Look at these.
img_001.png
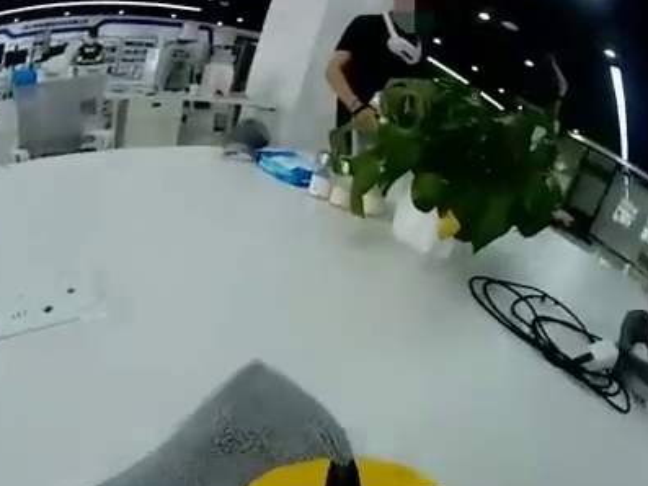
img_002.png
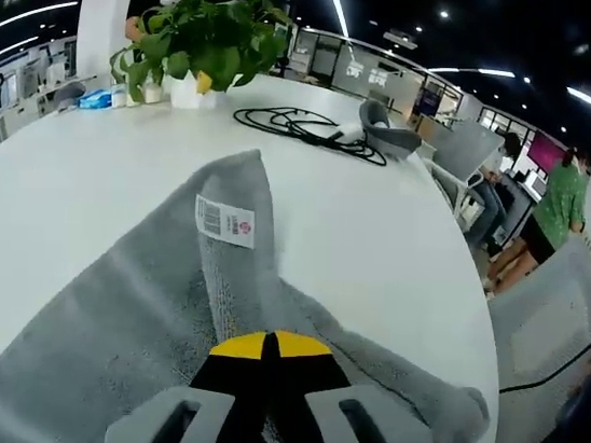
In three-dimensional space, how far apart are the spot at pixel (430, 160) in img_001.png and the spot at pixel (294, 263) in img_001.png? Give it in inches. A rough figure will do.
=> That's roughly 9 inches.
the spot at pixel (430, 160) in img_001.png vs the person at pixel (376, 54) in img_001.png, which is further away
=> It's the person at pixel (376, 54) in img_001.png.
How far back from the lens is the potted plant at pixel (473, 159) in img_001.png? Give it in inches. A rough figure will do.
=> Its depth is about 17 inches.
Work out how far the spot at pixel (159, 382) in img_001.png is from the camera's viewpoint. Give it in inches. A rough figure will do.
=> That's 9 inches.
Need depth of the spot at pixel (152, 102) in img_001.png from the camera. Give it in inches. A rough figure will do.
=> Roughly 83 inches from the viewpoint.
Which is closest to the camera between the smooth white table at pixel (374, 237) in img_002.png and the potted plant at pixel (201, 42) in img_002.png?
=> The smooth white table sits closer.
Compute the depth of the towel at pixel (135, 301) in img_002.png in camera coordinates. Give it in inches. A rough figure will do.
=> 5 inches.
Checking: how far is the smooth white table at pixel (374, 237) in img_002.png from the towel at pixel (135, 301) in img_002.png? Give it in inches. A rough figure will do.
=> Best guess: 9 inches.
